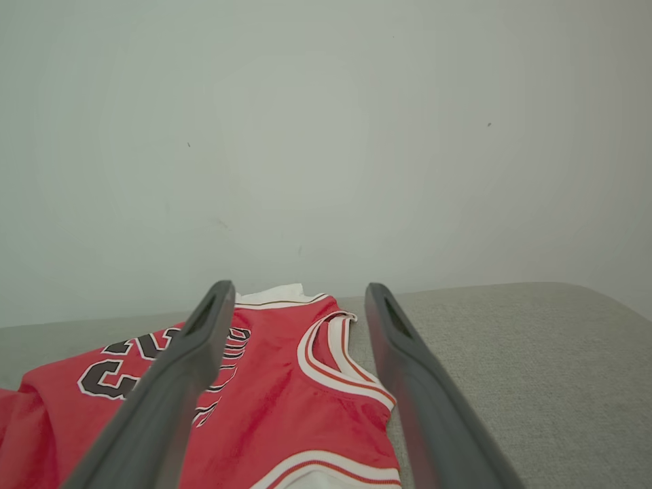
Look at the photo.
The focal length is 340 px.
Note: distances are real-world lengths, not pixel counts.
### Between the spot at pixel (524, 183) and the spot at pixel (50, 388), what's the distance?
749 millimetres

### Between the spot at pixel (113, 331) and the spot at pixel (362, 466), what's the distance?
386 millimetres

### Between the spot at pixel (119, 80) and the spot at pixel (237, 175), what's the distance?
282 millimetres

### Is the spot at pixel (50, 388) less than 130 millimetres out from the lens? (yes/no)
no

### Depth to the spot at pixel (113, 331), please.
433 millimetres

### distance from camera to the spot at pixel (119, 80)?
596 millimetres

